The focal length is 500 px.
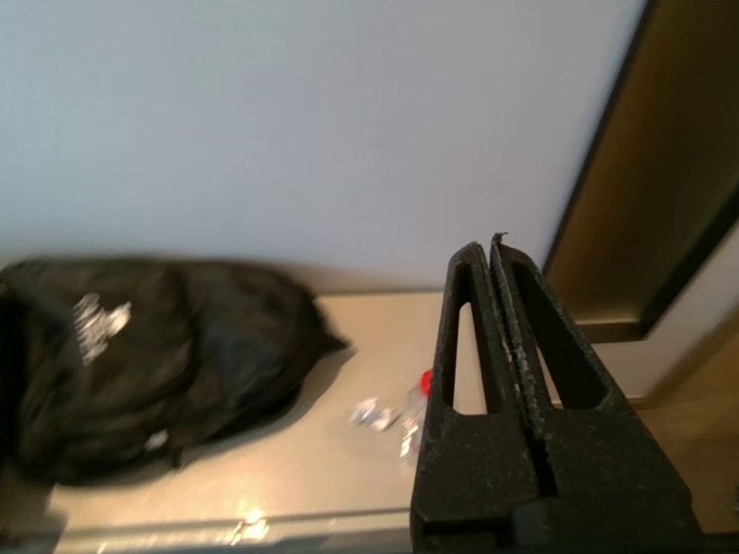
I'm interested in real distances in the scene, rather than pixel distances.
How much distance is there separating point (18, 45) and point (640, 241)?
819 mm

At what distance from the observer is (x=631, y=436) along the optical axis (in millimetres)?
73

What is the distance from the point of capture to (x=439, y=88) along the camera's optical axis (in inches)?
20.23

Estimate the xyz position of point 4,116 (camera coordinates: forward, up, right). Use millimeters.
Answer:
(552, 167, -377)

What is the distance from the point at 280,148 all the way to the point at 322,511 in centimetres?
45.0

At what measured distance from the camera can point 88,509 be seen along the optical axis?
25.52 inches

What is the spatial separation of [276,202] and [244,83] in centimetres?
17.0

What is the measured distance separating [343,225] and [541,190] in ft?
0.88

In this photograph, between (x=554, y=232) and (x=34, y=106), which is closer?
(x=34, y=106)

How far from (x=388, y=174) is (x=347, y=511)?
428 mm

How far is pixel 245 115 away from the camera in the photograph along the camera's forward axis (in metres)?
0.55

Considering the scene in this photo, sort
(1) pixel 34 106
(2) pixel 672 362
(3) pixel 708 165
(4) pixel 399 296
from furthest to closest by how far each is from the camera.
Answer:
(2) pixel 672 362 > (4) pixel 399 296 > (3) pixel 708 165 > (1) pixel 34 106

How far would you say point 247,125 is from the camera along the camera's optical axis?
0.56 meters

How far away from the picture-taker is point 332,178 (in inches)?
24.36

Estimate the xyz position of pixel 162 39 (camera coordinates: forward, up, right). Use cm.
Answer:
(48.0, 22.1, -19.1)

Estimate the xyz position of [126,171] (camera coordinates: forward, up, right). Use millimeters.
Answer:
(611, 123, -283)

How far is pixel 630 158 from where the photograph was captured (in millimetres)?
594

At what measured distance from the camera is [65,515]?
646 mm

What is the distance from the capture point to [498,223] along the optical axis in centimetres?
68.4

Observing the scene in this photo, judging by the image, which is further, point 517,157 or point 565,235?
point 565,235

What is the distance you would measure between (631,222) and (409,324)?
37.0 centimetres

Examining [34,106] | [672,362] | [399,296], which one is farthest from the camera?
[672,362]

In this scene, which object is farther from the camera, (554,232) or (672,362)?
(672,362)
